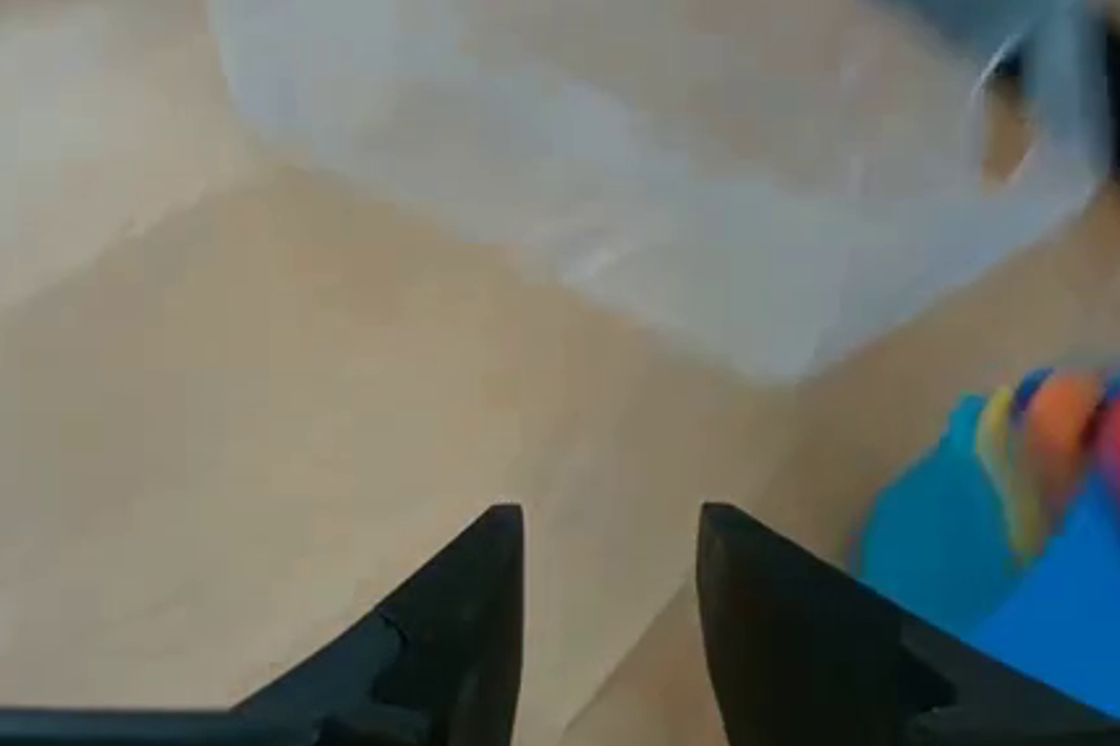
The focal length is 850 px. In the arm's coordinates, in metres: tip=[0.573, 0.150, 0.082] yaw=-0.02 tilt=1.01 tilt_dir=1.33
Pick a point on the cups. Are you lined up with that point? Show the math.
Cups: at (1095, 516)
Going straight down, the gripper lands at: (463, 686)
Offset right in the picture ≈ 0.090 m
Offset up in the picture ≈ 0.017 m
Picture right, in the arm's axes = (cos(yaw), sin(yaw)) = (cos(-0.02), sin(-0.02)) = (1.000, -0.020)
Picture up, in the arm's axes = (-sin(yaw), cos(yaw)) = (0.020, 1.000)
Move = offset right · picture right + offset up · picture up = 0.090 · (1.000, -0.020) + 0.017 · (0.020, 1.000) = (0.090, 0.015) m
Target = tip + move = (0.573, 0.150) + (0.090, 0.015) = (0.663, 0.165) m
Length of the move = √(0.090² + 0.015²) = 0.091 m
Lined up (within 0.02 m)? 0.091 ≥ 0.02, so no
